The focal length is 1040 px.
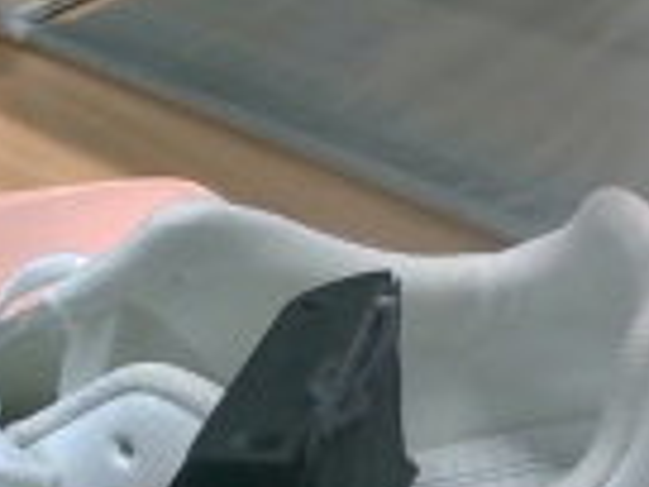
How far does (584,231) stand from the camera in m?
0.20

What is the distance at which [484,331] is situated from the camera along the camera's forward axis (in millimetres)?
228

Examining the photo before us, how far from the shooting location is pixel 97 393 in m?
0.18

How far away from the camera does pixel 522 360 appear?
230 mm

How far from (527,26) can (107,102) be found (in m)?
0.19

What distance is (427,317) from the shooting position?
0.23m

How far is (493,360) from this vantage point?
0.763 ft

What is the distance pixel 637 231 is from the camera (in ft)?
0.62

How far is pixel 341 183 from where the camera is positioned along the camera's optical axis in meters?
0.40

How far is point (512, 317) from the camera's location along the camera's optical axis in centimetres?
22.3

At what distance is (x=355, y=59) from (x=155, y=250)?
0.919 feet

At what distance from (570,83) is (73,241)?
0.20 metres

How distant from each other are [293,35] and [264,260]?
30.5cm

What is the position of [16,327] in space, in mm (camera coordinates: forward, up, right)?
(214, -16, -57)

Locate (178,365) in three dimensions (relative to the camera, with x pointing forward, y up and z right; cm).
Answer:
(22.5, -2.5, -2.8)

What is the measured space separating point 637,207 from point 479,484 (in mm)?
79

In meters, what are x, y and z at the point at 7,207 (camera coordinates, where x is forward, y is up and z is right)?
(0.376, 0.011, -0.102)

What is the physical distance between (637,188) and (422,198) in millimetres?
77
